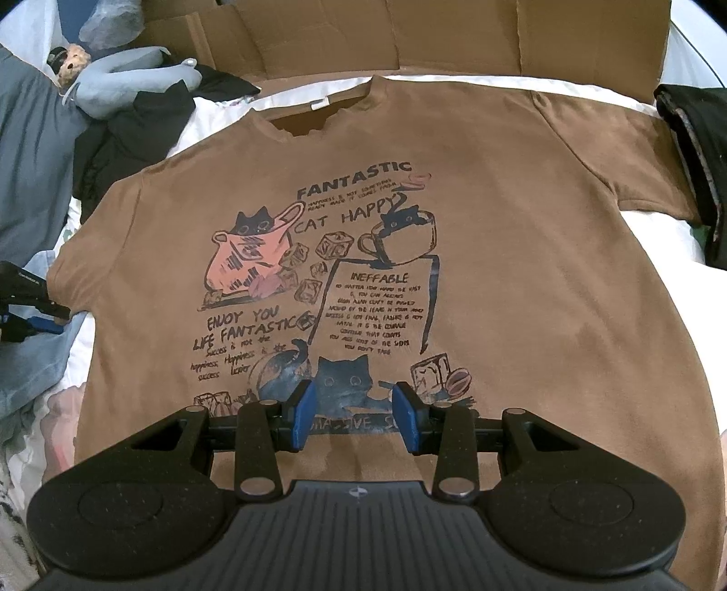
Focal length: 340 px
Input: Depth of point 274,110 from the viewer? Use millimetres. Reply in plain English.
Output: Its depth is about 411 mm.
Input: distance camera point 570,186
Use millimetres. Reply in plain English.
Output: The camera is 257 mm from point 570,186.
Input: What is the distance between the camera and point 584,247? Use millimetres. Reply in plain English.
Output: 225 mm.
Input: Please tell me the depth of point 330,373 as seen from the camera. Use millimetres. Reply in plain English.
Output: Estimated at 223 mm.
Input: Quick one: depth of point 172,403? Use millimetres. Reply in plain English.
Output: It's 233 mm away.
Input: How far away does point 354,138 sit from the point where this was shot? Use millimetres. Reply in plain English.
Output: About 346 mm from the camera.
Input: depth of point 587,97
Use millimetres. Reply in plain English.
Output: 341 mm or so.
